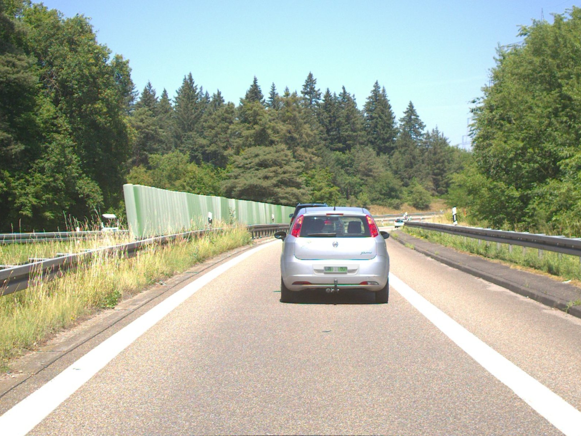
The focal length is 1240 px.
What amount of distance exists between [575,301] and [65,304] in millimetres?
7669

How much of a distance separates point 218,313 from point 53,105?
190ft

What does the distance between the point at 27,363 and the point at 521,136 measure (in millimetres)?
45027

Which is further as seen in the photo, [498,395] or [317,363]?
[317,363]

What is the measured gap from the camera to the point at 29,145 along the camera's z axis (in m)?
71.2

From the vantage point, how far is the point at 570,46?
5380 centimetres

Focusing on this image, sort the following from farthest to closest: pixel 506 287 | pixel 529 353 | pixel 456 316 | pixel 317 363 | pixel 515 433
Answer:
1. pixel 506 287
2. pixel 456 316
3. pixel 529 353
4. pixel 317 363
5. pixel 515 433

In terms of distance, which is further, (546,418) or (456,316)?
(456,316)

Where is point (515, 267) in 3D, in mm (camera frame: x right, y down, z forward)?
(5060, 1099, 27988)

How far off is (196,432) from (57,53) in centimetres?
7168

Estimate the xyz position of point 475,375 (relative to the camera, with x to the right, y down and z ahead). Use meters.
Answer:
(1.66, 1.41, 11.19)

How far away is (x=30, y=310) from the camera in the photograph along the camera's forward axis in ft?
47.2

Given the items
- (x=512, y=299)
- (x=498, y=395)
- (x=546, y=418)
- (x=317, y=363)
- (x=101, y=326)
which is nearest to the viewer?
(x=546, y=418)

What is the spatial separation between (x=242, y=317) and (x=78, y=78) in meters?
57.6

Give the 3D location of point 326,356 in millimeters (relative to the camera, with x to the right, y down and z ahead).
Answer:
(364, 1385, 12570)

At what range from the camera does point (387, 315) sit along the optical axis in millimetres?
17177

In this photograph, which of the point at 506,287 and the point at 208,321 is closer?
the point at 208,321

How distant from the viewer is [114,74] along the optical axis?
239 feet

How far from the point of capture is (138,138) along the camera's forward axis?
76.1 metres

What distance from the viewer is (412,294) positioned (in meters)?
21.5

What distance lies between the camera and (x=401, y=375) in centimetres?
1124

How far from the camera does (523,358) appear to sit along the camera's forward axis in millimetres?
12491

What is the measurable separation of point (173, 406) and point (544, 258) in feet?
59.1
